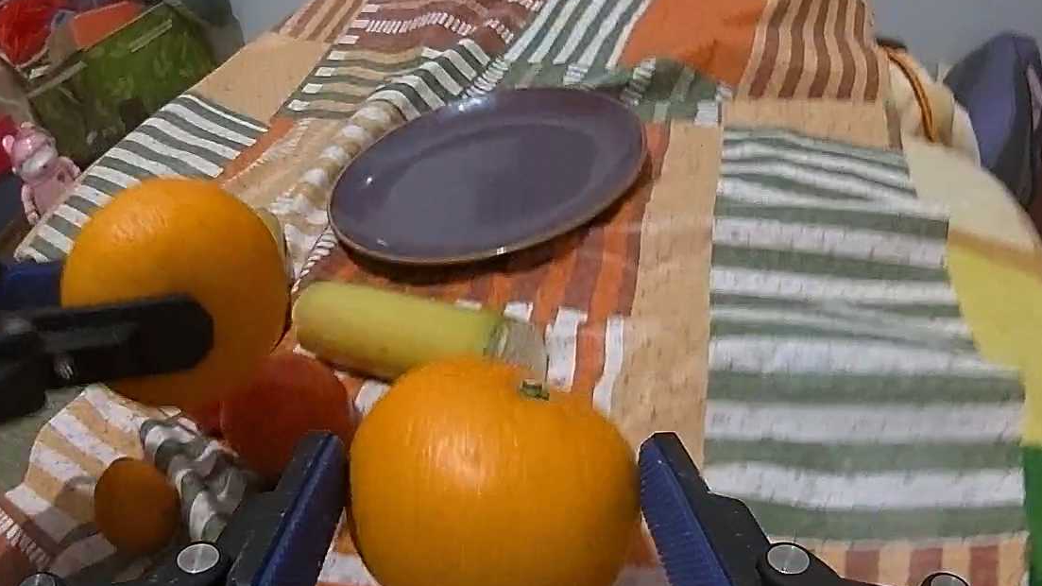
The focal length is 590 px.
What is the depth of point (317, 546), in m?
0.09
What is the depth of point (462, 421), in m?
0.10
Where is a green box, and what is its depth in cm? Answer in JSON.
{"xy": [108, 86], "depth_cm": 121.3}
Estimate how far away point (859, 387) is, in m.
0.18
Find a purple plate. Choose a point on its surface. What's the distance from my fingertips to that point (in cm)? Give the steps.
Where the fingertips would meet: at (492, 462), depth ≈ 12.9 cm
Purple plate: at (491, 176), depth ≈ 35.0 cm
Ahead = object depth − fingertip depth = 35.0 − 12.9 = 22.1 cm
Right of the fingertips ≈ 0.1 cm
Down from the fingertips ≈ -11.2 cm
Straight-line distance = √(ahead² + right² + down²) = √(22.1² + 0.1² + (-11.2)²) = 24.8 cm
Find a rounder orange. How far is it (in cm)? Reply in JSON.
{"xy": [496, 508], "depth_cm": 9.6}
